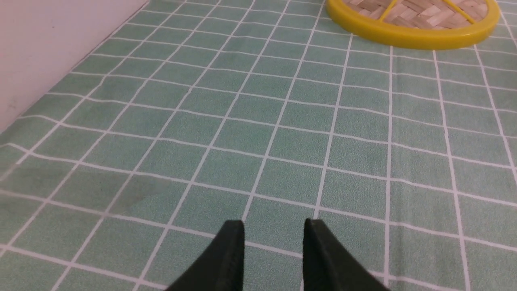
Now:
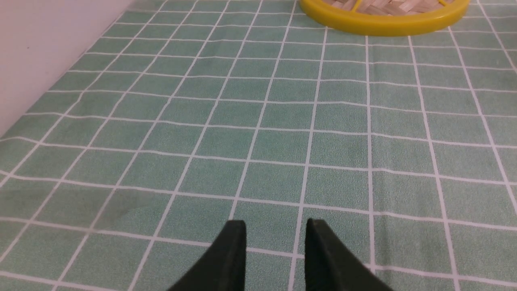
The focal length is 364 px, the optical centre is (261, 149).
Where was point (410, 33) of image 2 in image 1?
[436, 48]
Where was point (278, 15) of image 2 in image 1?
[304, 18]
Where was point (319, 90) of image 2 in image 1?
[341, 94]
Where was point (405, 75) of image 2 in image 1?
[428, 89]
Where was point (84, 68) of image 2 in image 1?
[108, 52]
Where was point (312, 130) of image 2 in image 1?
[332, 133]
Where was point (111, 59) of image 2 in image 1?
[135, 45]
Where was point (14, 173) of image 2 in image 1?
[33, 151]
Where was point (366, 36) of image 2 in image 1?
[391, 46]
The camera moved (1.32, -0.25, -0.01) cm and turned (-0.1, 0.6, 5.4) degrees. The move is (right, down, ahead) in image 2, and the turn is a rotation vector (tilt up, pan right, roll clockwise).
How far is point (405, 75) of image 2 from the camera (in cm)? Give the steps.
Match in image 1: (428, 89)
Lens distortion: small
Without the rotation = (428, 89) rotated by (0.1, -0.6, -5.4) degrees = (417, 73)
Shift in x = 417 − 405 = 12 px
Pixels from centre = 417 − 261 = 156 px
Depth = (focal length × move right − pixels from centre × move ahead) ÷ shift = (364 × 1.32 − 156 × (-0.01)) ÷ 12 = (480.48 − (-1.56)) ÷ 12 = 482.04 ÷ 12 = 40.2 cm
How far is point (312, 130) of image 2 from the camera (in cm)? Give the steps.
Match in image 1: (332, 133)
Lens distortion: small
Without the rotation = (332, 133) rotated by (0.1, -0.6, -5.4) degrees = (326, 126)
Shift in x = 326 − 312 = 14 px
Pixels from centre = 326 − 261 = 65 px
Depth = (focal length × move right − pixels from centre × move ahead) ÷ shift = (364 × 1.32 − 65 × (-0.01)) ÷ 14 = (480.48 − (-0.65)) ÷ 14 = 481.13 ÷ 14 = 34.4 cm
